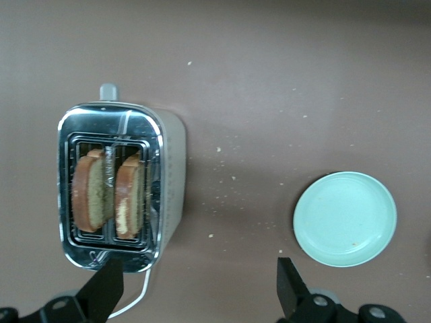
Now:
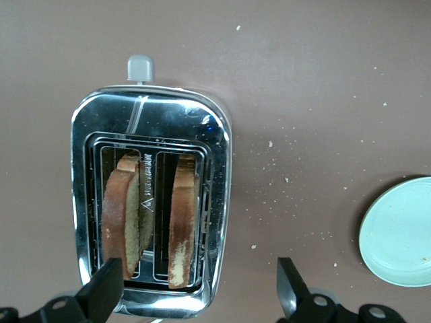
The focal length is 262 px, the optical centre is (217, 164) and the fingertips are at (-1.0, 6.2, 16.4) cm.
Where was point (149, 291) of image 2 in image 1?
[111, 249]
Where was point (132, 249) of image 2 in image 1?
[95, 210]
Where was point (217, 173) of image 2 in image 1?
[153, 158]
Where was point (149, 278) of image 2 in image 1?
[110, 239]
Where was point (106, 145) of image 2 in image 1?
[81, 141]
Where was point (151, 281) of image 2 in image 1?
[112, 242]
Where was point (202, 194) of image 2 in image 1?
[146, 174]
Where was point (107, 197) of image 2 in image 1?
[76, 170]
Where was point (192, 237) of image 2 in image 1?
[131, 196]
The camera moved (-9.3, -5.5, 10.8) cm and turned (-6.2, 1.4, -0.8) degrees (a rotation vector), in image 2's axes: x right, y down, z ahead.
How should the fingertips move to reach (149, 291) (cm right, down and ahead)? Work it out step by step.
Match in image 1: (111, 249)
Lens distortion: small
With the camera's turn undone = (111, 249) rotated by (6.2, -1.4, 0.8) degrees = (106, 218)
Disparity in y = 218 - 291 = -73 px
Pixels from centre = 218 - 164 = 54 px
Depth = (focal length * move down - pixels from centre * move ahead) / disparity = (262 * (-5.5) - 54 * 10.8) / (-73) = (-1441 - 583.2) / (-73) = -2024.2 / (-73) = 27.7 cm
Right of the camera ≈ -7.3 cm
Down from the camera ≈ 13.6 cm
From the fingertips = (right, down, depth) - fingertips = (-7.3, 13.6, 27.7) - (-1.0, 6.2, 16.4) = (-6.3, 7.4, 11.3) cm
Is that point where the fingertips would close? no
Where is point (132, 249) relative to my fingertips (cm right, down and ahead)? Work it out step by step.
Match in image 1: (95, 210)
Lens distortion: small
With the camera's turn undone = (95, 210) rotated by (6.2, -1.4, 0.8) degrees = (88, 180)
Disparity in y = 180 - 249 = -69 px
Pixels from centre = 180 - 164 = 16 px
Depth = (focal length * move down - pixels from centre * move ahead) / disparity = (262 * (-5.5) - 16 * 10.8) / (-69) = (-1441 - 172.8) / (-69) = -1613.8 / (-69) = 23.4 cm
Right of the camera = (x - centre x) * depth / focal length = (132 - 217) * 23.4 / 262 = -7.6 cm
Down from the camera = (y - centre y) * depth / focal length = (249 - 164) * 23.4 / 262 = 7.6 cm
From the fingertips = (right, down, depth) - fingertips = (-7.6, 7.6, 23.4) - (-1.0, 6.2, 16.4) = (-6.6, 1.4, 7.0) cm
Is that point where the fingertips would close? no
